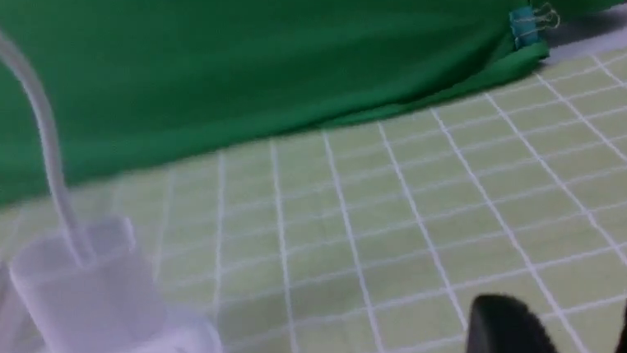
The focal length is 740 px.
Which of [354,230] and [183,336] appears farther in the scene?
[354,230]

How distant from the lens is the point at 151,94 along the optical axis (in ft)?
2.162

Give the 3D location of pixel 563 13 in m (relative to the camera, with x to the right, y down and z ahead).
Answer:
(0.235, -0.153, 0.705)

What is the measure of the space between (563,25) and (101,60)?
0.451 meters

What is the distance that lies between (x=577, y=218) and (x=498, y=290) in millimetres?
83

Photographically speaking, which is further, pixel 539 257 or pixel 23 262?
pixel 539 257

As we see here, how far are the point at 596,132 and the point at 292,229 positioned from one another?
0.236 meters

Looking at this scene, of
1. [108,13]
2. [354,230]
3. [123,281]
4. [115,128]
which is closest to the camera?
[123,281]

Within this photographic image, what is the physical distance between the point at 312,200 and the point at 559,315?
0.218 meters

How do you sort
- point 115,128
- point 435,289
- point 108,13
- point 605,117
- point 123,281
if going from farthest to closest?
point 115,128, point 108,13, point 605,117, point 435,289, point 123,281

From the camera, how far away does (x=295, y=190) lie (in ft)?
1.930

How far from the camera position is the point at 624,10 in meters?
0.754

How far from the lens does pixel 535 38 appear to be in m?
0.668

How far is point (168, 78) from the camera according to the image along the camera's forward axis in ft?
2.146

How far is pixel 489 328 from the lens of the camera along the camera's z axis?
0.324 ft

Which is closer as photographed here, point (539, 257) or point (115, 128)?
point (539, 257)

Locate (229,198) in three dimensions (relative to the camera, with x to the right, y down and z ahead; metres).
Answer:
(-0.068, 0.018, 0.603)

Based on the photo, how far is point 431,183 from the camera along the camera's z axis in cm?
55.0

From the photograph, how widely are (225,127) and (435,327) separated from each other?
0.326 metres

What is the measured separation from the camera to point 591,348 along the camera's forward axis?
379 mm

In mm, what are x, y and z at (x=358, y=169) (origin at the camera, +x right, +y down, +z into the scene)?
(36, -5, 594)

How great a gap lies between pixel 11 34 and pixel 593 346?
50.1 centimetres

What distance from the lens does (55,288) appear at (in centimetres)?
39.7
